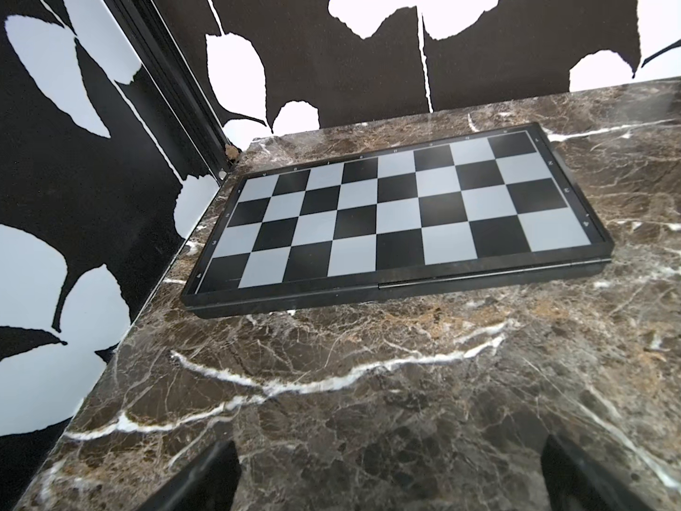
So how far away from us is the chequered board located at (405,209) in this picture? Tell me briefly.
23.0 cm or so.

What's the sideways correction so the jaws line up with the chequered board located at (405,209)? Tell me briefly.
1.5 cm right, roughly.

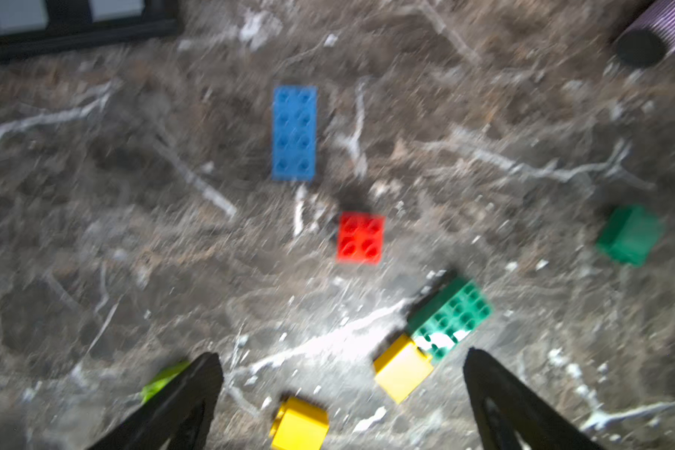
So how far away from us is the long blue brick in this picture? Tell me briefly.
19.4 cm or so.

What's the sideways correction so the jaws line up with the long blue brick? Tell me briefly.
3.3 cm left, roughly.

